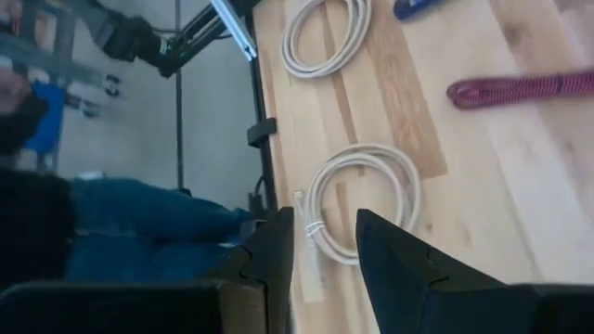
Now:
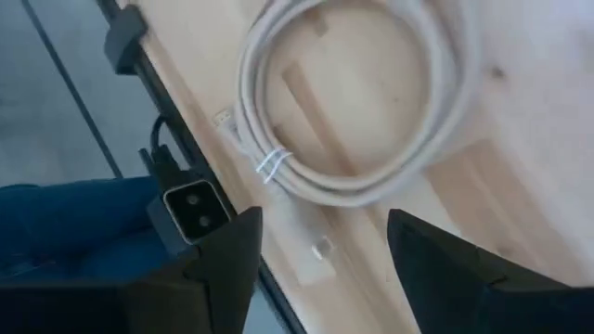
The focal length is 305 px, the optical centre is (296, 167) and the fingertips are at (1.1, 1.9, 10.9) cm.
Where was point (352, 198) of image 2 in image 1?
[347, 259]
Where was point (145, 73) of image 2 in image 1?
[263, 152]
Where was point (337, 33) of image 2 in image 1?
[368, 178]
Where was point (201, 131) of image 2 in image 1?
[281, 195]
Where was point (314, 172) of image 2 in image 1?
[333, 240]
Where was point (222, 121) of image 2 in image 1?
[296, 195]
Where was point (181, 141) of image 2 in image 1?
[268, 195]
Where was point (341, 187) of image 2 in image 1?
[343, 251]
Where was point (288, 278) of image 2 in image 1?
[297, 297]
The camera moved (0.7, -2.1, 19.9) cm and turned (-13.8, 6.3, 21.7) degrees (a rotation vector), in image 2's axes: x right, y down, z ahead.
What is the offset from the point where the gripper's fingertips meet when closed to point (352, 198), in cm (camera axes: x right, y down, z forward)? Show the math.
In image 1: (347, 259)
Lens distortion: small
Without the rotation = (347, 259) rotated by (13.8, -6.3, -21.7) degrees = (328, 166)
Parallax in y = 166 - 198 = -32 px
Pixels from centre = 166 - 167 = -1 px
Depth = (focal length · move down - pixels from centre · move ahead) / parallax = (305 · (-2.1) - (-1) · 19.9) / (-32) = (-640.5 - (-19.9)) / (-32) = -620.6 / (-32) = 19.4 cm
Right of the camera = (x - centre x) · depth / focal length = (352 - 296) · 19.4 / 305 = 3.6 cm
Down from the camera = (y - centre y) · depth / focal length = (198 - 167) · 19.4 / 305 = 2.0 cm
From the fingertips = (right, down, depth) - fingertips = (3.6, 2.0, 19.4) - (1.1, 1.9, 10.9) = (2.5, 0.1, 8.5) cm
Would the fingertips close on that exact spot? no
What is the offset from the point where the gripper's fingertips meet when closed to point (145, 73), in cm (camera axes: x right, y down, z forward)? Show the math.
In image 1: (263, 152)
Lens distortion: small
Without the rotation = (263, 152) rotated by (13.8, -6.3, -21.7) degrees = (210, 98)
Parallax in x = 210 - 145 = 65 px
Pixels from centre = 210 - 296 = -86 px
Depth = (focal length · move right - pixels from centre · move ahead) / parallax = (305 · 0.7 - (-86) · 19.9) / 65 = (213.5 - (-1711.4)) / 65 = 1924.9 / 65 = 29.6 cm
Right of the camera ≈ -14.9 cm
Down from the camera ≈ -9.2 cm
From the fingertips = (right, down, depth) - fingertips = (-14.9, -9.2, 29.6) - (1.1, 1.9, 10.9) = (-16.0, -11.1, 18.7) cm
Would the fingertips close on that exact spot? no
